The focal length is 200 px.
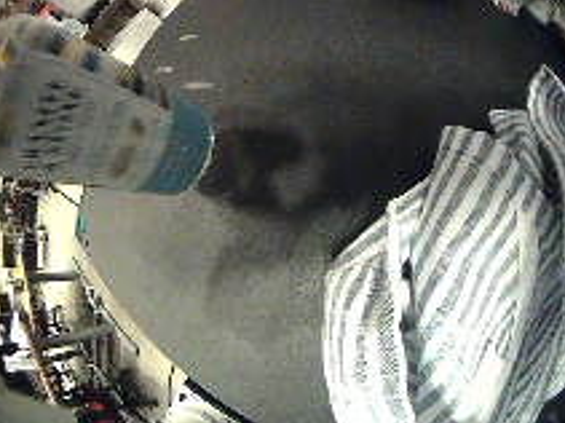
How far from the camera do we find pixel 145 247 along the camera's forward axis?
186mm

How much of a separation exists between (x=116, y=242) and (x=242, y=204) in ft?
0.618

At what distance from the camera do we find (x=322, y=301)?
13.2cm

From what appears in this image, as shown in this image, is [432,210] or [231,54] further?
[231,54]

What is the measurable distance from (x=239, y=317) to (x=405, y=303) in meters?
0.120

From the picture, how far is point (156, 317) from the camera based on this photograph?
0.570 feet

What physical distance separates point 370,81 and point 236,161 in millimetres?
133

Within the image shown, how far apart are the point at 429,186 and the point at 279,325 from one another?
0.438 feet

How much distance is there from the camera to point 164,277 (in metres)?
0.175

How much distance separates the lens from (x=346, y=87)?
0.146 metres

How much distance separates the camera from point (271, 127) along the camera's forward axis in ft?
0.525

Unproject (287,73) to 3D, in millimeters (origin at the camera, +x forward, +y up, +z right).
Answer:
(163, 127, 6)

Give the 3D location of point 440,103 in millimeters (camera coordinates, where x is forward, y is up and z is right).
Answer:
(124, 86, 129)

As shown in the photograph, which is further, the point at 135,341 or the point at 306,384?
the point at 135,341

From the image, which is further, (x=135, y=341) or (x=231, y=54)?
(x=135, y=341)

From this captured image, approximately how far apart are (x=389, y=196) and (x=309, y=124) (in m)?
0.081

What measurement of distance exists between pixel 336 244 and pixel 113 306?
78.89 inches

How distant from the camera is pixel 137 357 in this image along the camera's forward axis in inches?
45.92

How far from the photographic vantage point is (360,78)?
14.4 cm

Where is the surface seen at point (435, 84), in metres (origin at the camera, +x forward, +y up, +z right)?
(0.126, 0.105, 0.131)

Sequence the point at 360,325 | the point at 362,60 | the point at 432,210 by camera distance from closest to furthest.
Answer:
the point at 360,325
the point at 432,210
the point at 362,60

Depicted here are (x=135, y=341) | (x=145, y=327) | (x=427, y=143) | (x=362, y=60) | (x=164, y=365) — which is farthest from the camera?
(x=135, y=341)

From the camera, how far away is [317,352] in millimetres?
129
